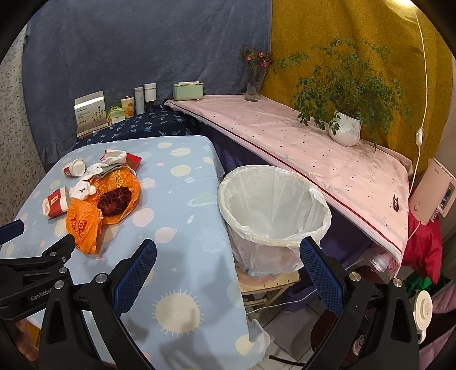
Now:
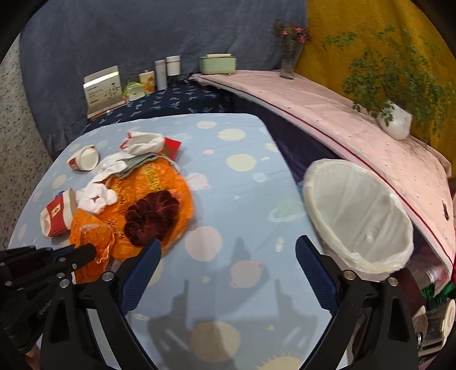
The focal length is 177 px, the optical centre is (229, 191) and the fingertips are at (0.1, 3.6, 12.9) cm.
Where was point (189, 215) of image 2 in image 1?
[135, 199]
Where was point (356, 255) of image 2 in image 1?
[245, 228]
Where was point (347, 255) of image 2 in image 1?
[237, 227]
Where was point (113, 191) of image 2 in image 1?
[94, 186]
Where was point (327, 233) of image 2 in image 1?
[225, 213]
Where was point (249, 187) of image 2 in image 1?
[181, 186]
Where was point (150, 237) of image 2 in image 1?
[111, 209]
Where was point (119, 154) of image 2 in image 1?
[99, 163]
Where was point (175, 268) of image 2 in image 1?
[125, 230]
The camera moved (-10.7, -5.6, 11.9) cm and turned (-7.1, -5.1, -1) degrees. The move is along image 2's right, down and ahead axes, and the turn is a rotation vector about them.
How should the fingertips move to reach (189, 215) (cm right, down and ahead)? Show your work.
In image 1: (135, 199)
Lens distortion: significant, but it mostly cancels in the depth
With the camera's turn undone = (135, 199) rotated by (7.1, 5.1, 1) degrees = (154, 176)
Shift in y = 176 - 215 = -39 px
Pixels from centre = 176 - 191 = -15 px
Depth = (focal length * move down - pixels from centre * move ahead) / shift = (177 * (-5.6) - (-15) * 11.9) / (-39) = (-991.2 - (-178.5)) / (-39) = -812.7 / (-39) = 20.8 cm
Right of the camera = (x - centre x) * depth / focal length = (189 - 229) * 20.8 / 177 = -4.7 cm
Down from the camera = (y - centre y) * depth / focal length = (215 - 191) * 20.8 / 177 = 2.8 cm
From the fingertips = (right, down, depth) - fingertips = (-4.7, 2.8, 20.8) - (0.1, 3.6, 12.9) = (-4.8, -0.8, 7.9) cm
Would the fingertips close on that exact spot? no
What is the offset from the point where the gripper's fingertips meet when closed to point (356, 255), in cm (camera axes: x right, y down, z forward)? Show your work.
In image 1: (245, 228)
Lens distortion: too large to triangulate
Depth by eye: about 16.9 cm
Right of the camera: about 16.0 cm
Down from the camera: about 8.1 cm
From the fingertips = (right, down, depth) - fingertips = (16.0, 8.1, 16.9) - (0.1, 3.6, 12.9) = (15.9, 4.5, 4.0) cm
Would the fingertips close on that exact spot? no
